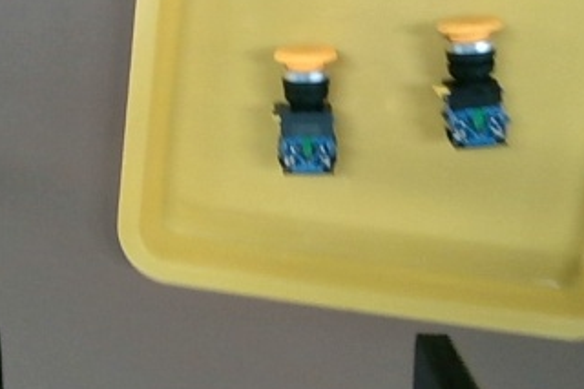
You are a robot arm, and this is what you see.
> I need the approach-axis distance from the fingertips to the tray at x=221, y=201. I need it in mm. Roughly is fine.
~316 mm.
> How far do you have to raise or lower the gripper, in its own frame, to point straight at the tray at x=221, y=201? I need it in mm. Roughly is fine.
Down by 51 mm.
